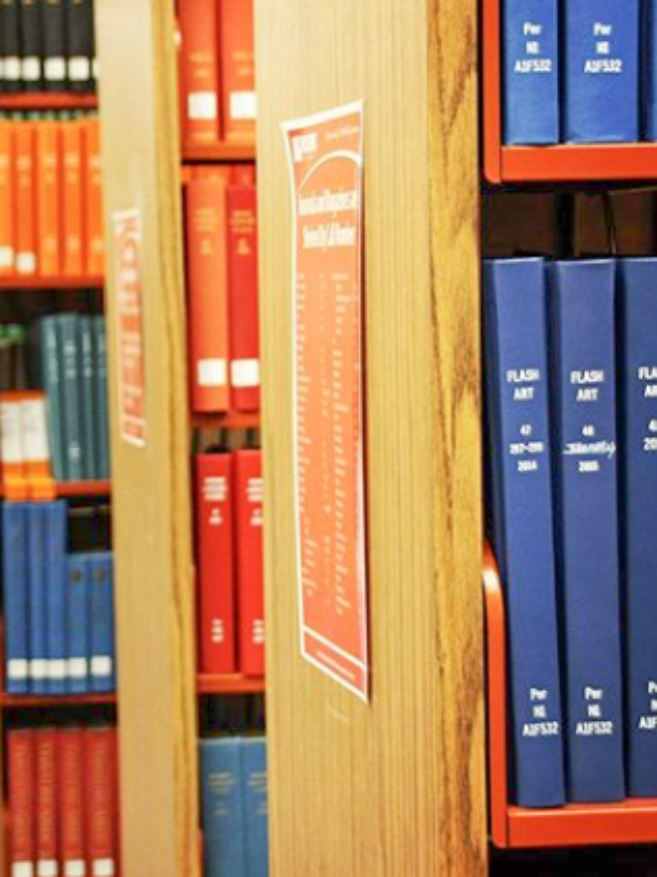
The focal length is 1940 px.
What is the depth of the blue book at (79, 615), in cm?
410.5
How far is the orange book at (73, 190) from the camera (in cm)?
416.4
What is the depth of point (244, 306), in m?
2.977
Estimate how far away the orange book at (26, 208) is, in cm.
412.9
